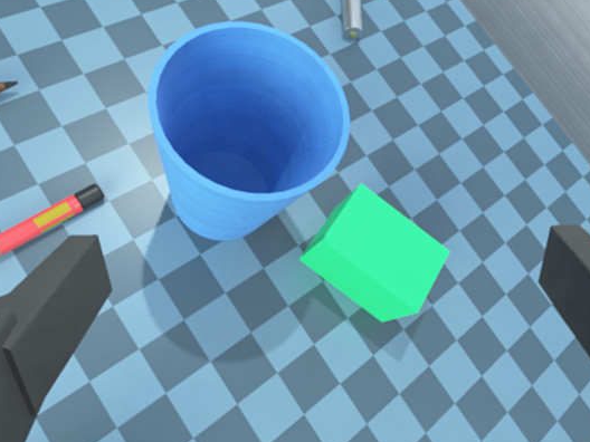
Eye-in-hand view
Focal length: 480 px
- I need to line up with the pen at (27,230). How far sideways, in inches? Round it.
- left 6 inches
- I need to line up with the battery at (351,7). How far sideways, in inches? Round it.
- right 1 inch
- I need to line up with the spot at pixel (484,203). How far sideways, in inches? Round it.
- right 5 inches
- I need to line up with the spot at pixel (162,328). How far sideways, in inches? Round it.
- left 3 inches
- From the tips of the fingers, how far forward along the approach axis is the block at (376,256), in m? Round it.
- about 0.13 meters
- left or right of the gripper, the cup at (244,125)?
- left
